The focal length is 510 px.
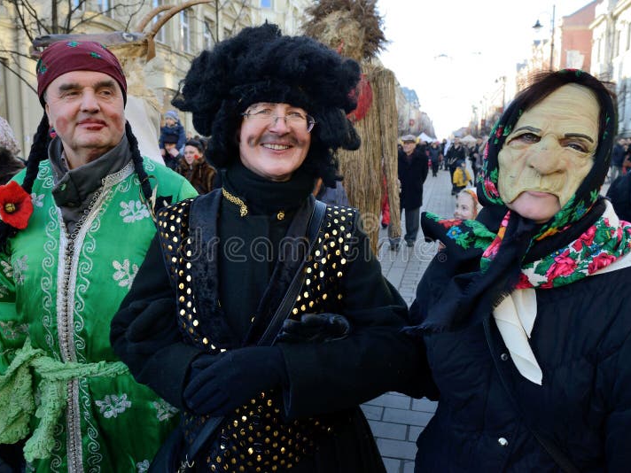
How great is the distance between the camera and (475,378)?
4.59 feet

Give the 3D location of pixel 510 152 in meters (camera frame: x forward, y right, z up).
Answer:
(1.39, 0.53, 0.23)

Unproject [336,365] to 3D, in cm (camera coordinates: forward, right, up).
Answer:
(143, 6, -36)

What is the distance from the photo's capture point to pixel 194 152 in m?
7.28

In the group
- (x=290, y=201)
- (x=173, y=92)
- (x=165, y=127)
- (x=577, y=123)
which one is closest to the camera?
(x=577, y=123)

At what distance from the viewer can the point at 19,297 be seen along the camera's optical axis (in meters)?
2.01

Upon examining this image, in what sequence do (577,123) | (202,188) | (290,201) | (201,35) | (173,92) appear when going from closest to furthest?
(577,123)
(290,201)
(202,188)
(173,92)
(201,35)

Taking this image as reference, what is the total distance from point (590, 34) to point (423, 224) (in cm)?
5824

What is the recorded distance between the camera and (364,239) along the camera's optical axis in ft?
5.45

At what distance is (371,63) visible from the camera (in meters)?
4.34

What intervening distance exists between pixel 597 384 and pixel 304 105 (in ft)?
3.61

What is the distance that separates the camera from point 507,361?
136 centimetres

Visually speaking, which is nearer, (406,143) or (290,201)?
(290,201)

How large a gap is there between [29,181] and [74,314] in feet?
2.01

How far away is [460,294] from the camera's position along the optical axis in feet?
4.60

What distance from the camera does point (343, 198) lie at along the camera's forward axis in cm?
475

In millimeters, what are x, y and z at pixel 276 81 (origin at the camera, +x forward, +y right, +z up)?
(1518, -118, 466)

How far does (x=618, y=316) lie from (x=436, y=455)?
667 mm

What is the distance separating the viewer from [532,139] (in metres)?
1.37

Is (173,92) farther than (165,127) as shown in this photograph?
Yes

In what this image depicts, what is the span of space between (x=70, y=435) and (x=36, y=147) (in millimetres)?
1204

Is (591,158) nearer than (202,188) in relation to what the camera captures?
Yes

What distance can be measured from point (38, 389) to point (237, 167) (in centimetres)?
124
